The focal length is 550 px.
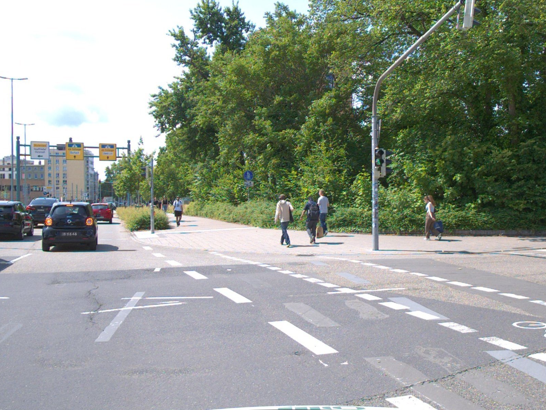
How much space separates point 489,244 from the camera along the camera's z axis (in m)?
18.8

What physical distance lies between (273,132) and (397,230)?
496 inches

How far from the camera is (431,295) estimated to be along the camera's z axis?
8.67 meters

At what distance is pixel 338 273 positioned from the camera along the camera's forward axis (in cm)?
1146

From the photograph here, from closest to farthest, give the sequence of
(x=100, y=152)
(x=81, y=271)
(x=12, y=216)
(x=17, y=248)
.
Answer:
(x=81, y=271)
(x=17, y=248)
(x=12, y=216)
(x=100, y=152)

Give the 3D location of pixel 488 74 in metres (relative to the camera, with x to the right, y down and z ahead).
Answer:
(8.84, -5.09, 22.26)

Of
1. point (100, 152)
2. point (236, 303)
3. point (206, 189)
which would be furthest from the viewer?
point (100, 152)

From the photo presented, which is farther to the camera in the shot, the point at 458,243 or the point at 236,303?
the point at 458,243

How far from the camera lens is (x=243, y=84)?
110 feet

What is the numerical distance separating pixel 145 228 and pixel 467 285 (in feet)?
75.4

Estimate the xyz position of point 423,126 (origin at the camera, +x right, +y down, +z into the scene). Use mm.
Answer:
(7557, -3756, 27358)

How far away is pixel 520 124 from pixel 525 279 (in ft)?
45.5

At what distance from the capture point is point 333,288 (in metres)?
9.44

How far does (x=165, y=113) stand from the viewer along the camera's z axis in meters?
47.8

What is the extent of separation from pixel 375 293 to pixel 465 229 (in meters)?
14.8

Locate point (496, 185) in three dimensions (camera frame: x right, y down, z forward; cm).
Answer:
(920, -76, 2240)

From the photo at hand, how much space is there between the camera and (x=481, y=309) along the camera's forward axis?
758 centimetres

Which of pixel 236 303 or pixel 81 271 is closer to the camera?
pixel 236 303

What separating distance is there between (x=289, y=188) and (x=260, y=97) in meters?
8.06

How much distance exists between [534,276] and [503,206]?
41.1 feet

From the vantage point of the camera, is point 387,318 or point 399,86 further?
point 399,86

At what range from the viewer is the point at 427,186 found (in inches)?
926

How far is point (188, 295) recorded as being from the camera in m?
8.88
